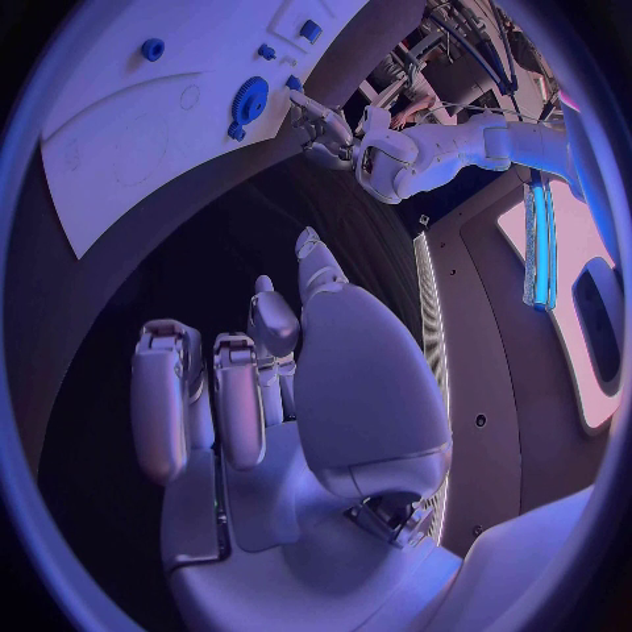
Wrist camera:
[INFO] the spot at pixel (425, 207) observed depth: 7.8ft
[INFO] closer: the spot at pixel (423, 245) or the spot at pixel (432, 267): The spot at pixel (432, 267)
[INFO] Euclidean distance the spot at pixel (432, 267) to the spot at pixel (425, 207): 3.2ft
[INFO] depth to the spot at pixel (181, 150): 0.5ft
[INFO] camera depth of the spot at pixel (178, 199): 0.7ft
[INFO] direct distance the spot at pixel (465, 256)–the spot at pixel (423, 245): 2.8ft
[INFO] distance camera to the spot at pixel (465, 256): 5.5ft
